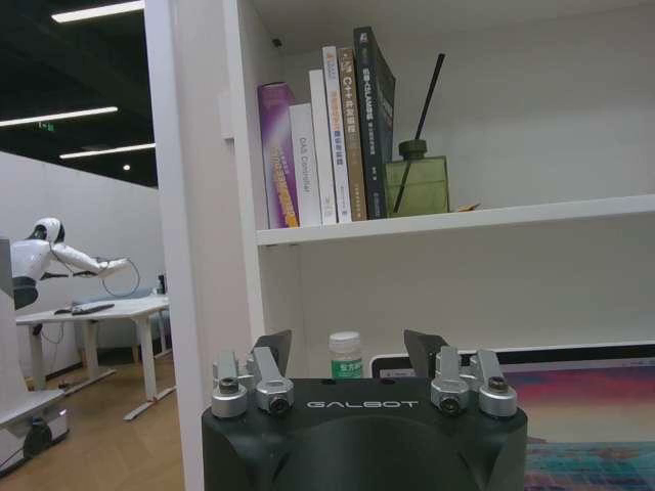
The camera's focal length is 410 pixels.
the spot at pixel column 333, row 122 camera range (metres) = 0.534
the laptop screen @ column 583, row 400 camera range (metres) = 0.345
the spot at pixel column 238, row 229 camera range (metres) = 0.759
the spot at pixel column 35, row 134 camera range (metres) = 6.167
the spot at pixel column 402, row 195 camera range (metres) = 0.585
